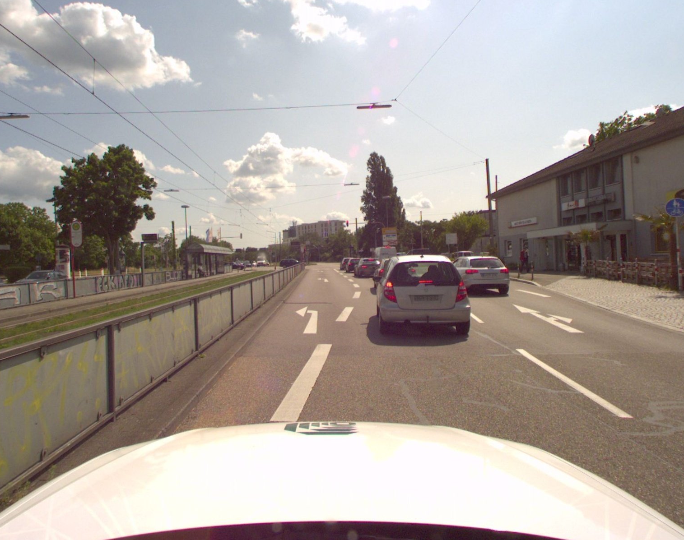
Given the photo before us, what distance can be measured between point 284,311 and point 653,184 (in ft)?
69.2

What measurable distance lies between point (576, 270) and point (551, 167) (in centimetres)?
1326

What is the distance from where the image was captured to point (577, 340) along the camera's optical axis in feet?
26.6

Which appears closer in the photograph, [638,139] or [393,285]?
[393,285]

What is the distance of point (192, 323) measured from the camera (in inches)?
244

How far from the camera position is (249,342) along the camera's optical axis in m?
7.87

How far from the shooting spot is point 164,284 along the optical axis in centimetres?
2991

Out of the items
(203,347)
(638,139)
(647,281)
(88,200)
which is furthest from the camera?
(88,200)

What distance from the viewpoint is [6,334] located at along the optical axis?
34.7 feet

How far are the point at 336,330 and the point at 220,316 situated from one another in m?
2.60

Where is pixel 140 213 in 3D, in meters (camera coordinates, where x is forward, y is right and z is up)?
(46.64, -22.41, 6.14)

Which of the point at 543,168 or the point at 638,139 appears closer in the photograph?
the point at 638,139

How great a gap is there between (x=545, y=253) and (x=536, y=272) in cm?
305

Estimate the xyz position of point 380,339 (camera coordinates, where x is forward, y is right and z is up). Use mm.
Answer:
(8278, 670, -1273)

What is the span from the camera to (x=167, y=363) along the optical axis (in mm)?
5226

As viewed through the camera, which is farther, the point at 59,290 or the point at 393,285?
the point at 59,290

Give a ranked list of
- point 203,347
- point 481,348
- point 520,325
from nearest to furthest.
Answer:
point 203,347
point 481,348
point 520,325

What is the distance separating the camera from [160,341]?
4.98 metres

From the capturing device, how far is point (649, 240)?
23.7 metres

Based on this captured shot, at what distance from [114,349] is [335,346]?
422 cm

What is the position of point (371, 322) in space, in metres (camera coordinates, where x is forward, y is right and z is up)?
(10.51, 0.64, -1.22)

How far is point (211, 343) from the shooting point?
7.17m

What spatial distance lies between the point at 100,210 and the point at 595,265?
40347mm
